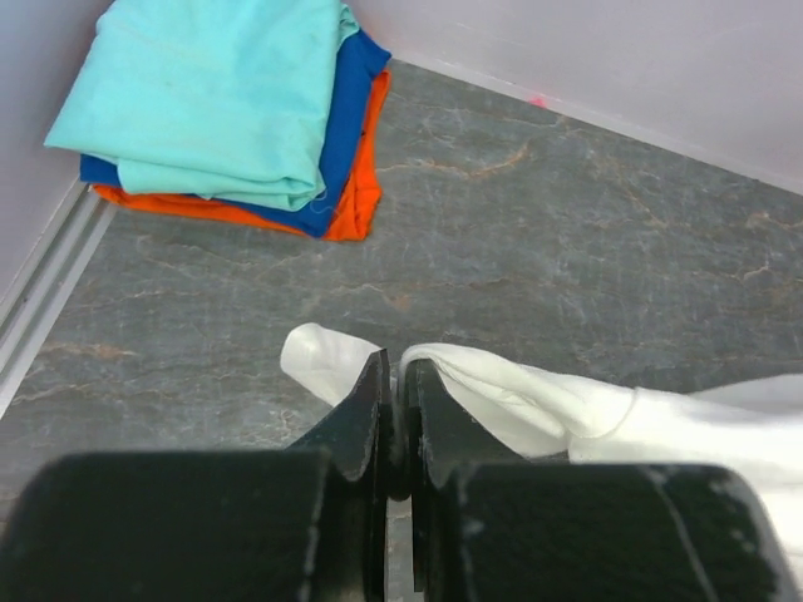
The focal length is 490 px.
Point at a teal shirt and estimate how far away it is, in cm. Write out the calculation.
Position in the image: (202, 94)
Edges: (78, 79), (329, 107)
Size in pixels = √((329 - 78)² + (107 - 79)²) = 253 px
Real size ≈ 19.7 cm
Depth = focal length · real size / size in pixels = 490 · 19.7 / 253 = 38.2 cm
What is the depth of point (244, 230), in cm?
43.8
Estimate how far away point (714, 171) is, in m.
0.540
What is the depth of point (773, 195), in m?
0.542
